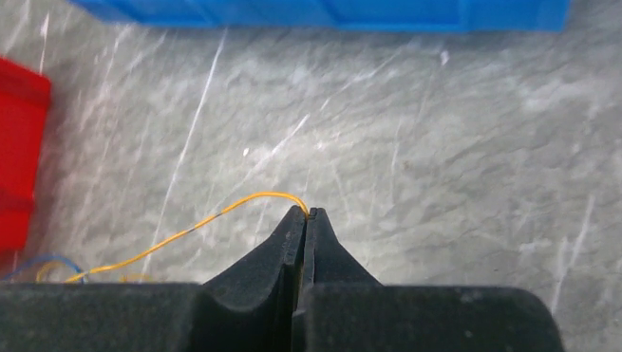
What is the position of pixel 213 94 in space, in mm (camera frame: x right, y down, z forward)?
(-67, -56, 282)

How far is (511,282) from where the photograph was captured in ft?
0.607

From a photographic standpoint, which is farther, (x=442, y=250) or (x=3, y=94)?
(x=3, y=94)

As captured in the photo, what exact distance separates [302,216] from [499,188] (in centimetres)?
11.3

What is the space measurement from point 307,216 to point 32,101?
1.023 ft

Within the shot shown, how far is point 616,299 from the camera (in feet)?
0.550

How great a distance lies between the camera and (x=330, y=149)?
237mm

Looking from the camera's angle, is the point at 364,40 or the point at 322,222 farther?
the point at 364,40

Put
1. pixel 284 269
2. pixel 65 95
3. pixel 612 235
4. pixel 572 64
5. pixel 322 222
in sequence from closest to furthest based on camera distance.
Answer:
pixel 284 269
pixel 322 222
pixel 612 235
pixel 572 64
pixel 65 95

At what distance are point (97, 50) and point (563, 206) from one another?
1.166 ft

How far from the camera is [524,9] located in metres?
0.166

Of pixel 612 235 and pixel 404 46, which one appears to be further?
pixel 404 46

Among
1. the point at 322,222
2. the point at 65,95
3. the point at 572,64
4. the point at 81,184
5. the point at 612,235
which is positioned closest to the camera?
the point at 322,222

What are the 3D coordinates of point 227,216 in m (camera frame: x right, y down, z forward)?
(-0.051, 0.025, 0.256)

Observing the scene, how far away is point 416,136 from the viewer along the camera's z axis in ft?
0.714

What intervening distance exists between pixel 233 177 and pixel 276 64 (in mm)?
79

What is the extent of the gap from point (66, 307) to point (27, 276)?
0.351 m

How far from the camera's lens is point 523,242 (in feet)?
0.610

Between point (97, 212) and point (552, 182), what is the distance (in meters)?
0.291

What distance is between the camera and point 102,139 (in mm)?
317

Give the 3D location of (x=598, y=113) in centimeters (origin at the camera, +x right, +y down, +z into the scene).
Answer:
(13.4, -2.9, 18.5)

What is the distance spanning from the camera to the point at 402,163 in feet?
0.713

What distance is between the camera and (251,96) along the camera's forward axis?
269 millimetres
